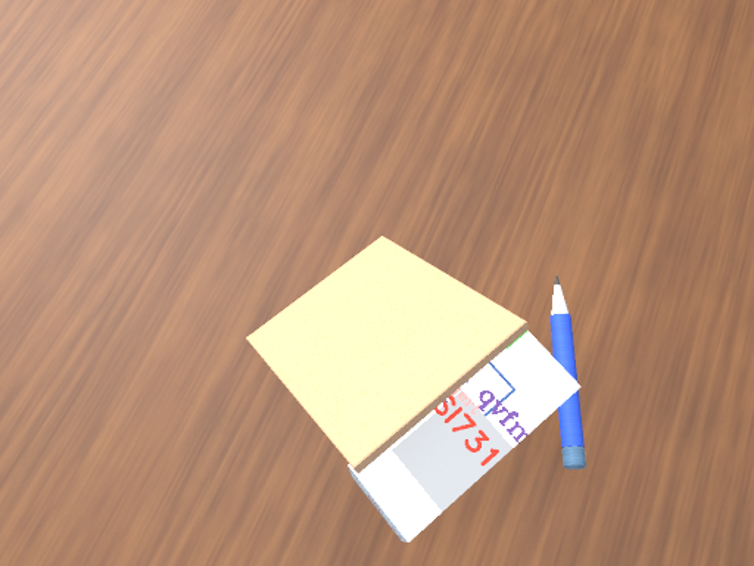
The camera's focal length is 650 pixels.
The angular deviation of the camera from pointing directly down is 21 degrees.
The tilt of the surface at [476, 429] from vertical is 90 degrees.
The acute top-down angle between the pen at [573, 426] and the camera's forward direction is 0 degrees.
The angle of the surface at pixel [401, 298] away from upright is 54 degrees.
